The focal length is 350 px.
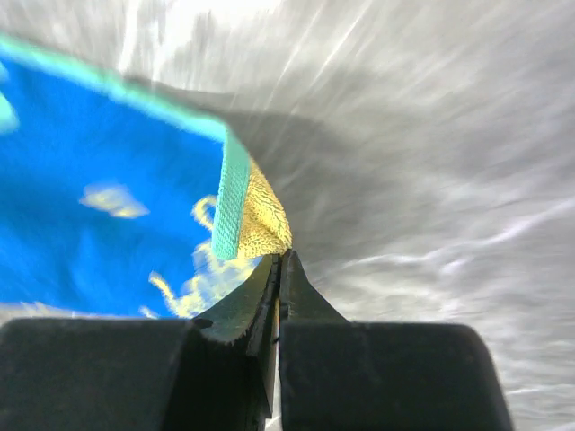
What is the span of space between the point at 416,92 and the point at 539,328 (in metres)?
0.184

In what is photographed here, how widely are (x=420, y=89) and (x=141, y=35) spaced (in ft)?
0.512

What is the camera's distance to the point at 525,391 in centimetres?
26.8

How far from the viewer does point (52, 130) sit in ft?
0.744

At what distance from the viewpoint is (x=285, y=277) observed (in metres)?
0.109

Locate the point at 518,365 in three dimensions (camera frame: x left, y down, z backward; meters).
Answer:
(-0.165, 0.112, -0.257)

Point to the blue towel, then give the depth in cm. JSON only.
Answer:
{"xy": [91, 197], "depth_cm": 24.5}

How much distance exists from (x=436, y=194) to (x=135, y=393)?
0.671ft

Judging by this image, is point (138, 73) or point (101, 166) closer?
point (138, 73)

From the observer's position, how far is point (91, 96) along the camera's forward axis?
0.707 feet

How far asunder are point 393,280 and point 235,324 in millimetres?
189

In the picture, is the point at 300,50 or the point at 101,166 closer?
the point at 300,50

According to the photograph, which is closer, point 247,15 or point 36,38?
point 247,15

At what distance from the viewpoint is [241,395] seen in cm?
6.1

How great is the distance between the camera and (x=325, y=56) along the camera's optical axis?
0.184 m

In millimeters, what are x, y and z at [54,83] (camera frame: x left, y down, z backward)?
(148, -80, -215)

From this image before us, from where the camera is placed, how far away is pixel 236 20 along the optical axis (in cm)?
18.3

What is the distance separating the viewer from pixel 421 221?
0.715ft
